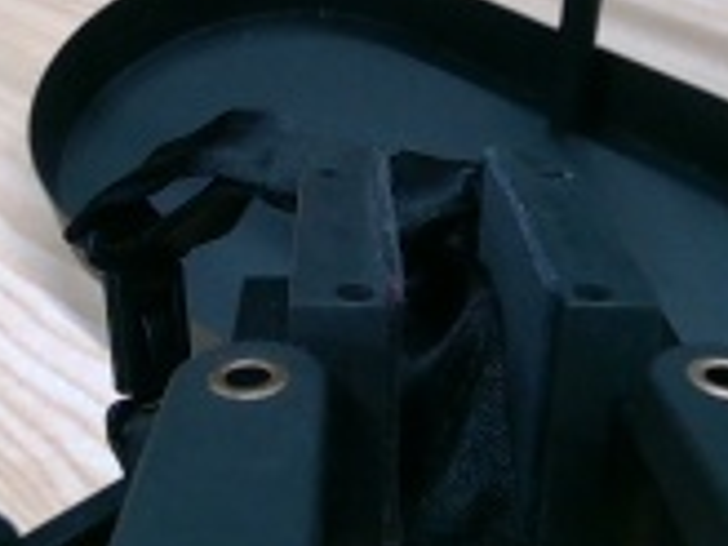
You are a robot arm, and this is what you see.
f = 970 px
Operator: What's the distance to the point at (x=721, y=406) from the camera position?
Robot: approx. 6.9 centimeters
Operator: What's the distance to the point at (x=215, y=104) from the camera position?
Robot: approx. 34.4 centimeters
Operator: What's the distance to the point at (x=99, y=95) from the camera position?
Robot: approx. 34.8 centimeters
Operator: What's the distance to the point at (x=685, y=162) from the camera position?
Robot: approx. 30.9 centimeters
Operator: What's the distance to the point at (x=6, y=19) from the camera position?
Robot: approx. 38.6 centimeters
